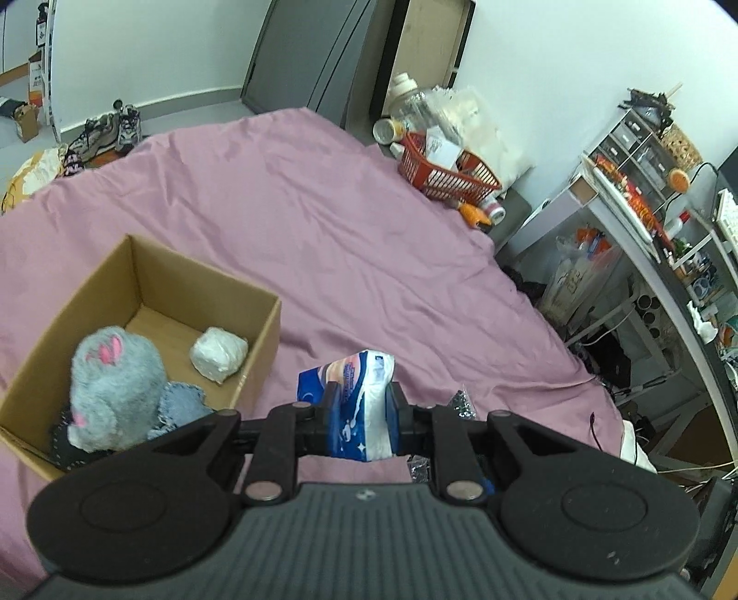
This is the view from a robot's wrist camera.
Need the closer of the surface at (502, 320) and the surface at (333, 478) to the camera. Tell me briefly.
The surface at (333, 478) is the nearer one.
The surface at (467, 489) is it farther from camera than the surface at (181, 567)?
yes
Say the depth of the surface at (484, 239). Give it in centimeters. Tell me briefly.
60.9 centimeters.
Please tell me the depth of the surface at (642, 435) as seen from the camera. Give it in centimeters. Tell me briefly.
Estimated at 69.9 centimeters.
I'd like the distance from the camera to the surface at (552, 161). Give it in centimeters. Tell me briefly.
79.2 centimeters from the camera.
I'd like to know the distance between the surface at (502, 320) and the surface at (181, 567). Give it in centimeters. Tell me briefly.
That's roughly 49.6 centimeters.
